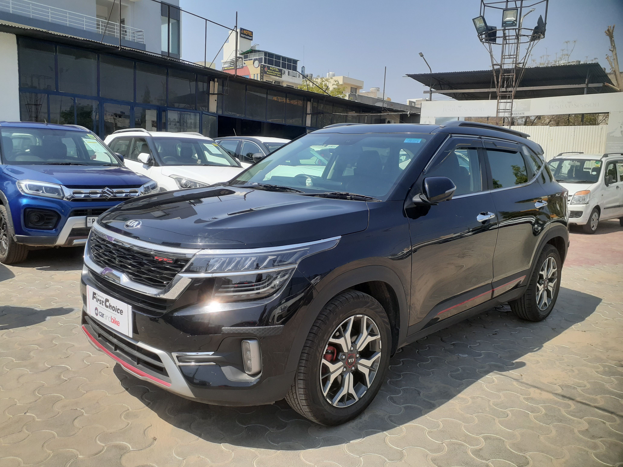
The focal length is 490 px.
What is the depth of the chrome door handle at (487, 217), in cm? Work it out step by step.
Opposite edges: (477, 221), (493, 213)
Real span ~ 11.9 cm
Apparent span = sqrt((493 - 477)**2 + (221 - 213)**2) = 18 px
Depth = focal length * real span / apparent span = 490 * 11.9 / 18 = 323.9 cm
